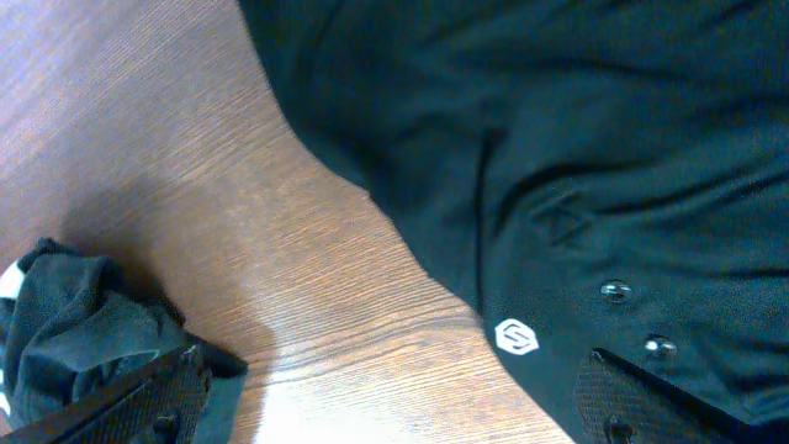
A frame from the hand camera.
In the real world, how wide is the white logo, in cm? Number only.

2.2

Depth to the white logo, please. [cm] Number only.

22.9

